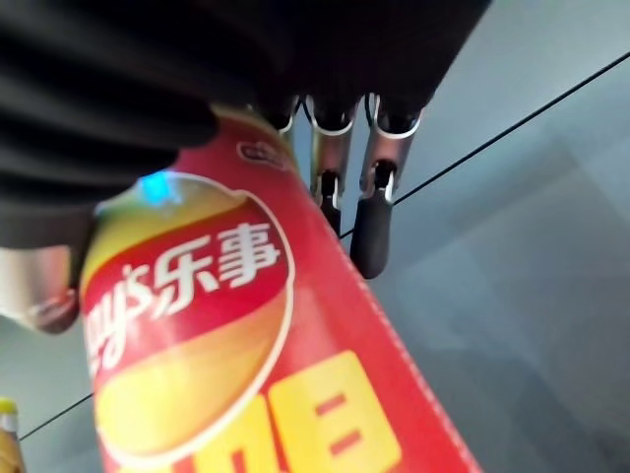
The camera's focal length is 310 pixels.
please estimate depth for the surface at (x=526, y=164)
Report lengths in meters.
0.183

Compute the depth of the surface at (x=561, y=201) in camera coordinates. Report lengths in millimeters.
173

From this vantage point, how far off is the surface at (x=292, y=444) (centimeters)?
4.9

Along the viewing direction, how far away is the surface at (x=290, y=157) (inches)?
3.5

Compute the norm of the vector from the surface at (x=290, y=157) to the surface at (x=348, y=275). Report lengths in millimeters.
41

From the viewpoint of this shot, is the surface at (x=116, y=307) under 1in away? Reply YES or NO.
NO

